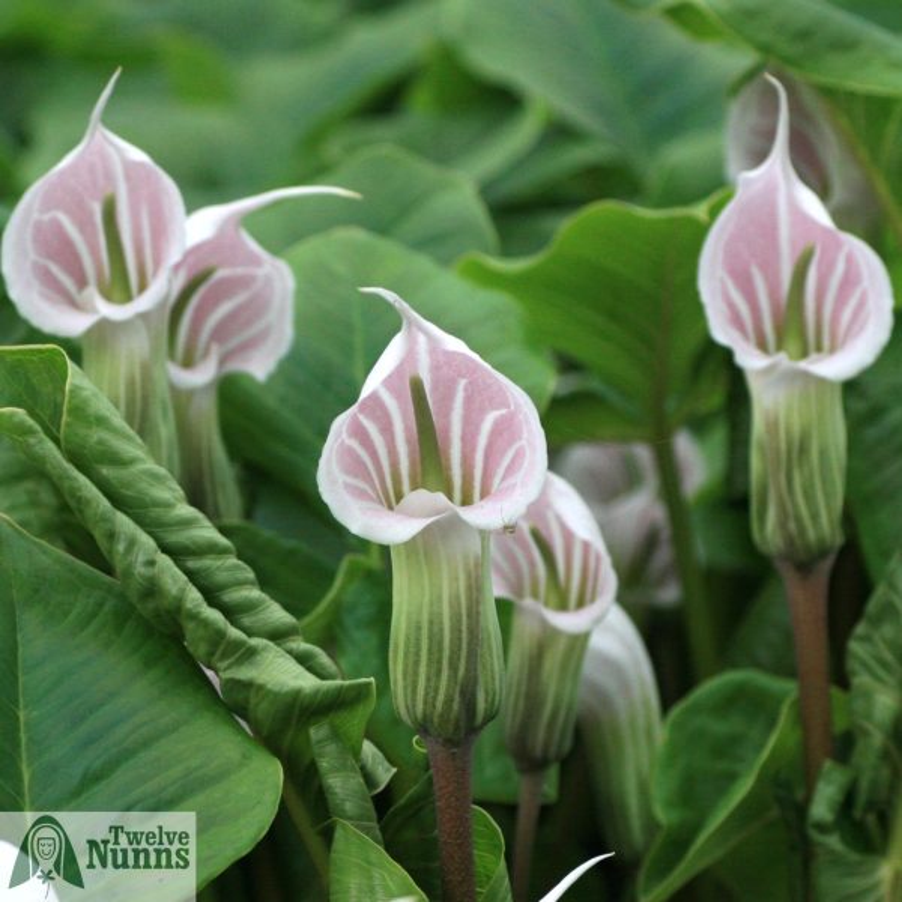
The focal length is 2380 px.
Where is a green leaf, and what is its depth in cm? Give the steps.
Pixel: (357, 345)
Opposite edges: (224, 423), (498, 293)
Span in the image = √((498 − 224)² + (423 − 293)²) = 303 px
True span ≈ 10.0 cm
Depth = focal length × true span / span in the image = 2380 × 10.0 / 303 = 78.5 cm
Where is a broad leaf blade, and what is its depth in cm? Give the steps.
Pixel: (621, 310)
Opposite edges: (564, 226), (690, 412)
Span in the image = √((690 − 564)² + (412 − 226)²) = 225 px
True span ≈ 7.7 cm
Depth = focal length × true span / span in the image = 2380 × 7.7 / 225 = 81.4 cm
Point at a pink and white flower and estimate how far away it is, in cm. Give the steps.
Pixel: (435, 514)
Opposite edges: (426, 320), (453, 744)
Span in the image = √((453 − 426)² + (744 − 320)²) = 425 px
True span ≈ 10.8 cm
Depth = focal length × true span / span in the image = 2380 × 10.8 / 425 = 60.5 cm
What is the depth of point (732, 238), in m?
0.679
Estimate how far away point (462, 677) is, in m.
0.607
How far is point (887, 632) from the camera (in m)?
0.694
